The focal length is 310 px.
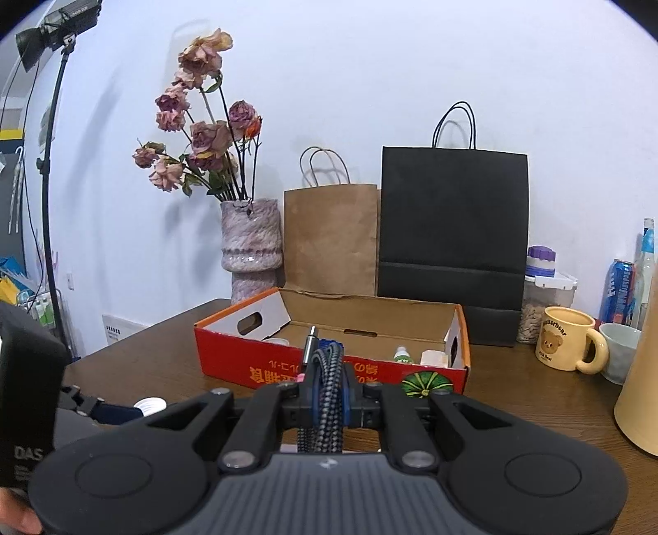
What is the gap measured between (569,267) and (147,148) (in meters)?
0.994

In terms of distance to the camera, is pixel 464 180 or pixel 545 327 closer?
pixel 545 327

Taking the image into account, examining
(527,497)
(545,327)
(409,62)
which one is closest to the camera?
(527,497)

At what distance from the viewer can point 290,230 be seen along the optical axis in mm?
639

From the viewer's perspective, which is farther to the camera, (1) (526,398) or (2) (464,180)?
(2) (464,180)

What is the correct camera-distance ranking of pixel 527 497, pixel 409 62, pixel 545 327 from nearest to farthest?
pixel 527 497 < pixel 545 327 < pixel 409 62

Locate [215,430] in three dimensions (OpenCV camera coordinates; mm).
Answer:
(-30, 35, 71)

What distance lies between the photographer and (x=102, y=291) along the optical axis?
3.487 ft

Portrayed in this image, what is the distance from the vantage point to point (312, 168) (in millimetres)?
632

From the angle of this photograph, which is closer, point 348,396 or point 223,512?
point 223,512

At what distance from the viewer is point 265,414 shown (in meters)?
0.077

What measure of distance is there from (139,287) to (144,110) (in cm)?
64.0

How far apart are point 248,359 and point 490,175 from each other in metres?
0.454

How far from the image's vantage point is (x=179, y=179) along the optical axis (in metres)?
0.552

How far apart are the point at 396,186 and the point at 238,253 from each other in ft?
1.097

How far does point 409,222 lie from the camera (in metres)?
0.487

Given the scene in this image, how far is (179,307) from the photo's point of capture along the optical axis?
891 mm

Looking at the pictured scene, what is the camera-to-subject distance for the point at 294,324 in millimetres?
575

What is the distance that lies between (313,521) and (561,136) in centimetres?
71.6

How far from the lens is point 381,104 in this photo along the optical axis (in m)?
0.543

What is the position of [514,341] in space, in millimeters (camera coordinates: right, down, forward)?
(320, 76, 458)

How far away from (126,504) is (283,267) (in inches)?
26.12

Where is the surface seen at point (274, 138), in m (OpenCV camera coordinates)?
(-0.130, -0.374, 0.644)
